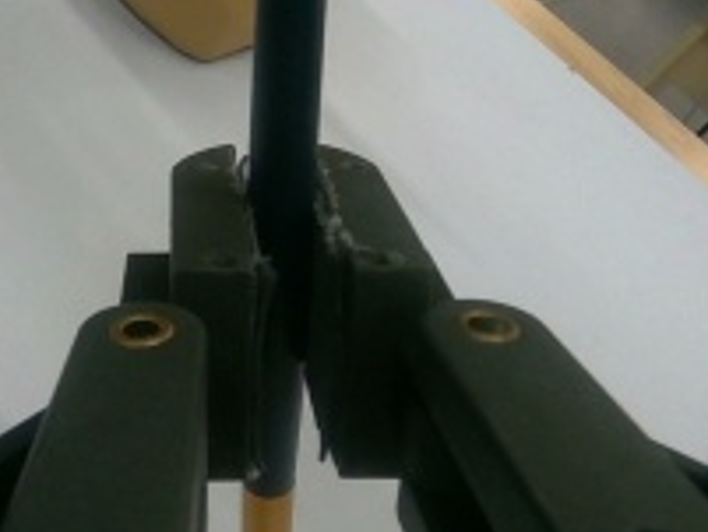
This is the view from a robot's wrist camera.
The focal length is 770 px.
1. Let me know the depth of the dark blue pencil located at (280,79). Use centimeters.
~9.2 cm
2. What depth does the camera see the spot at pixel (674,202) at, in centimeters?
~35.0 cm
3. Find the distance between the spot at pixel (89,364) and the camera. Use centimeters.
~6.5 cm
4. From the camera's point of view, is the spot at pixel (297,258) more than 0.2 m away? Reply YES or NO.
NO
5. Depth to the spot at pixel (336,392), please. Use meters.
~0.085 m
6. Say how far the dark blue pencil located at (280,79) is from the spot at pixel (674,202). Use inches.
~11.5 in
